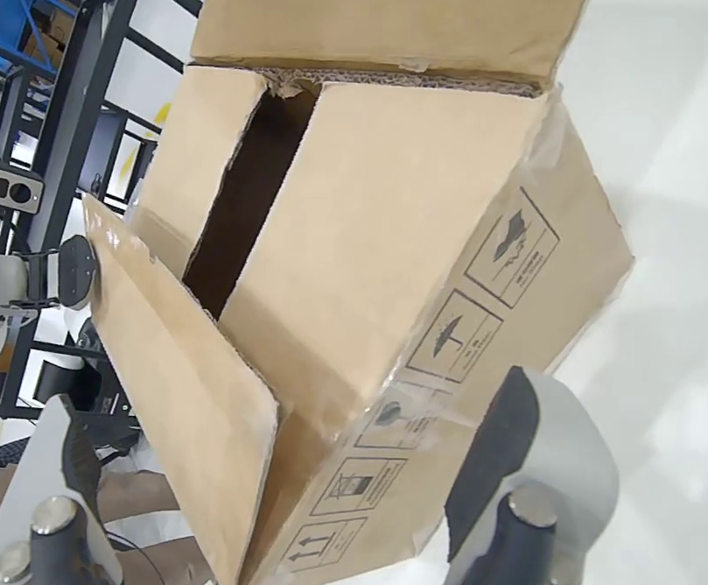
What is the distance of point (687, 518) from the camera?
20.9cm

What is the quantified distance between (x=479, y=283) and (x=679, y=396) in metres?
0.148

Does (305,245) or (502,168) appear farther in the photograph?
(305,245)

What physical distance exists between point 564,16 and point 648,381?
18.9 cm

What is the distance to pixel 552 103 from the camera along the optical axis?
0.146 meters

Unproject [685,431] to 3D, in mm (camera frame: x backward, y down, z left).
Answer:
(-221, 71, -169)

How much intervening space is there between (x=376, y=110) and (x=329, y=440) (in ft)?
0.447

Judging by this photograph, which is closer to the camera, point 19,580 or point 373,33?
point 19,580

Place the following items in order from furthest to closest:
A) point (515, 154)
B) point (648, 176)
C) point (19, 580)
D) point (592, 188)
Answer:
point (648, 176)
point (592, 188)
point (515, 154)
point (19, 580)

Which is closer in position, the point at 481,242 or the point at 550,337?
the point at 481,242

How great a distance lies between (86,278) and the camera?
0.315 meters

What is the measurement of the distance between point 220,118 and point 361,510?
0.817ft

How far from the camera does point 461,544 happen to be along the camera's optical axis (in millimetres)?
77

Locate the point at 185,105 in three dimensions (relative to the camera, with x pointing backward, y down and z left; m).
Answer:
(-0.325, -0.139, 0.128)

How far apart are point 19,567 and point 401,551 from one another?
9.92 inches

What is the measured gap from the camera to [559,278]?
208 mm

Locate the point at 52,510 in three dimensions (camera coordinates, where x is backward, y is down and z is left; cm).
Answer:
(-6.5, 3.9, 5.4)

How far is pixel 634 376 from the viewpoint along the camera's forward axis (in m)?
0.243

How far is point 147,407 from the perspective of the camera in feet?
0.810

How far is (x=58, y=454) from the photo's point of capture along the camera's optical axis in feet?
0.262

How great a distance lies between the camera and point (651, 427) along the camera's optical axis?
23.1cm

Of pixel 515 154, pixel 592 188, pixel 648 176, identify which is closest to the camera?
pixel 515 154

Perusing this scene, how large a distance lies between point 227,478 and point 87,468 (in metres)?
0.095
